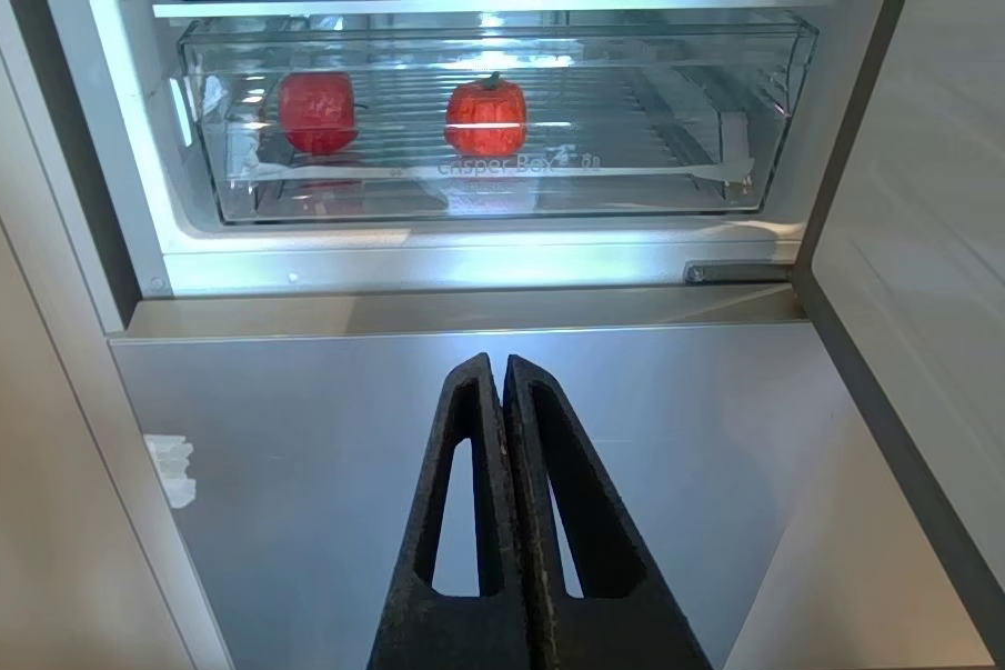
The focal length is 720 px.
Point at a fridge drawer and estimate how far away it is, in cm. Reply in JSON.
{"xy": [492, 121], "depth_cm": 61.2}
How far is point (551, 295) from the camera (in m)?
0.61
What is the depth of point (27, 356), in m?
0.68
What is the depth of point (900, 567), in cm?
89.4
